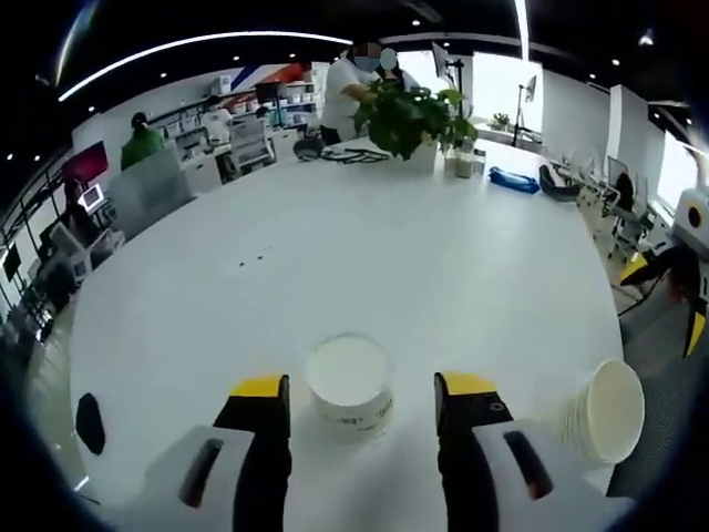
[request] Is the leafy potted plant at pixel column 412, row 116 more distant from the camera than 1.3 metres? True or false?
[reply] False.
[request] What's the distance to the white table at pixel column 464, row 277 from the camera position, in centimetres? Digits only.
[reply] 30.7
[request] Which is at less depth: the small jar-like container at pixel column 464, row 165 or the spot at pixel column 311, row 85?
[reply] small jar-like container at pixel column 464, row 165
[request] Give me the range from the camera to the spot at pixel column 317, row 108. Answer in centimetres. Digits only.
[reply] 476.2
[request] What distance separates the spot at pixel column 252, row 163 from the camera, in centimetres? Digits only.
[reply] 243.1
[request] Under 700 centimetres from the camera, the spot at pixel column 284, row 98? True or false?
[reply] True.
